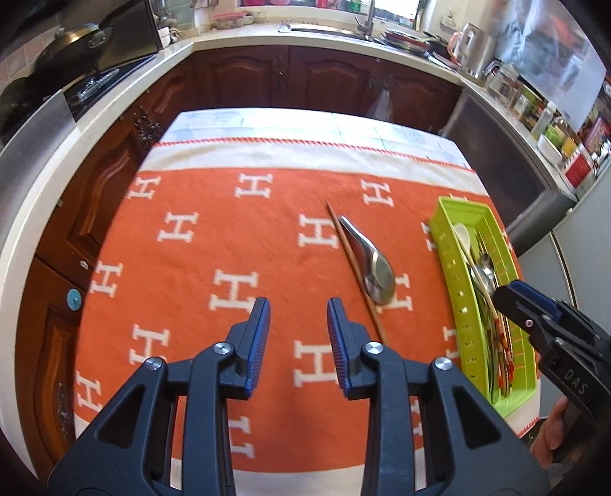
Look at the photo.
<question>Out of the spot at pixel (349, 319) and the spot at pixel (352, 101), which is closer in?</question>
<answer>spot at pixel (349, 319)</answer>
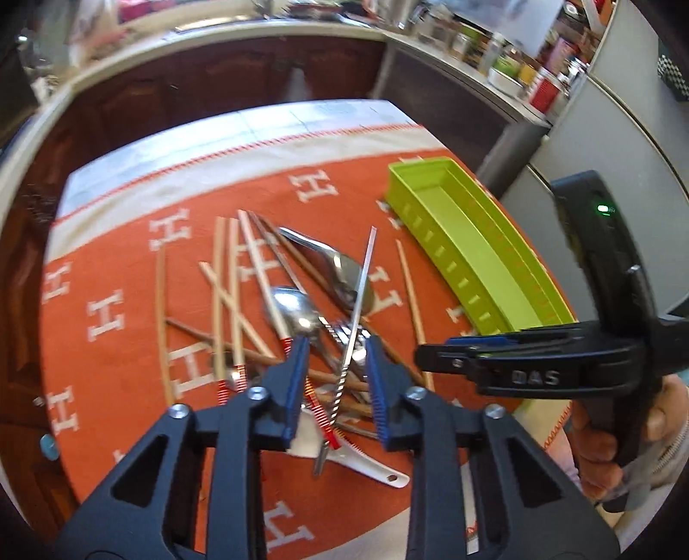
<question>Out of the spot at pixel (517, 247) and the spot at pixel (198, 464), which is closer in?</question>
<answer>spot at pixel (198, 464)</answer>
